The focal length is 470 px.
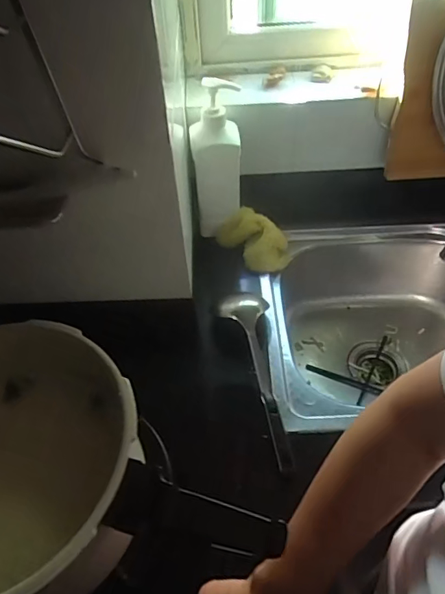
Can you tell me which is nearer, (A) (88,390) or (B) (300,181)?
(A) (88,390)

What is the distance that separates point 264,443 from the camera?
641 millimetres

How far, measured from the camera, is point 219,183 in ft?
2.643

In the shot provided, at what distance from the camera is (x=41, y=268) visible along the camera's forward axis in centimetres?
62.1

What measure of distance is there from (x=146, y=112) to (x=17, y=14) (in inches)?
5.59

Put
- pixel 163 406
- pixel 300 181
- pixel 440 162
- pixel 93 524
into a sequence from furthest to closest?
pixel 300 181
pixel 440 162
pixel 163 406
pixel 93 524

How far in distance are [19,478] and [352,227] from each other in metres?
0.679

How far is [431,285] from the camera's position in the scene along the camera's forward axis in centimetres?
95.9

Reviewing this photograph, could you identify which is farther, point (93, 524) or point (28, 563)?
point (28, 563)

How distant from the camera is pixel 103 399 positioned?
51.7cm

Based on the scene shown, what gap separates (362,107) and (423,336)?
0.480m

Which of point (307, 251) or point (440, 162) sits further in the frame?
point (307, 251)

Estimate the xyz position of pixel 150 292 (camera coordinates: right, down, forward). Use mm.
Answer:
(-104, -7, 682)

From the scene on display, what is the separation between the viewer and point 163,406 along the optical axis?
643mm

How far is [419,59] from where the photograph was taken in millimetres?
678

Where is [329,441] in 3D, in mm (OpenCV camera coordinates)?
(141, 191, 635)

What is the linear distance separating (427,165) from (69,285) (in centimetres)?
61.9

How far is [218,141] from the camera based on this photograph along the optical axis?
728mm

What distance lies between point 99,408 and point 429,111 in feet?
2.312

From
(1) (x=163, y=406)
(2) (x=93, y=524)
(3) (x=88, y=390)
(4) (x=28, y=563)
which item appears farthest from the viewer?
(1) (x=163, y=406)

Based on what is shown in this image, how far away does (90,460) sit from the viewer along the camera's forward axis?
497 mm

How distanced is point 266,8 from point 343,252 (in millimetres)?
472

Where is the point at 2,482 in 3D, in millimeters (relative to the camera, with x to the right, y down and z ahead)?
(-223, 187, 482)
